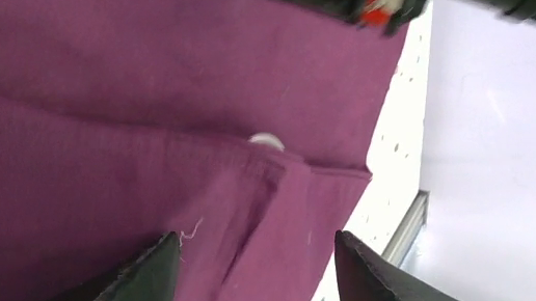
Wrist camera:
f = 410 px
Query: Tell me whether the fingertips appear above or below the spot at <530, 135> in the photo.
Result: Below
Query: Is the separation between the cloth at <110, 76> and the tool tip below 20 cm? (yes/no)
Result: Yes
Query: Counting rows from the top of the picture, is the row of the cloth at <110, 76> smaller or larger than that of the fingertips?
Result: Smaller
